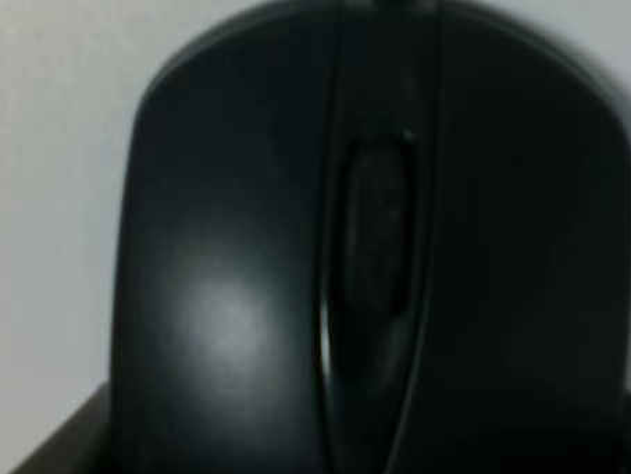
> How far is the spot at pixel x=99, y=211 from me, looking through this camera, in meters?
0.125m
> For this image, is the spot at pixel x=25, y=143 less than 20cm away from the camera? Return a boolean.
true
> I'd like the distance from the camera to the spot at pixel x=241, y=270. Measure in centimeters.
9.5cm
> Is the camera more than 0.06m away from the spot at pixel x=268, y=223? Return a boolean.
true
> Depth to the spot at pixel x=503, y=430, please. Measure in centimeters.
9.5cm
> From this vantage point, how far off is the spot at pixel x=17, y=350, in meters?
0.132m
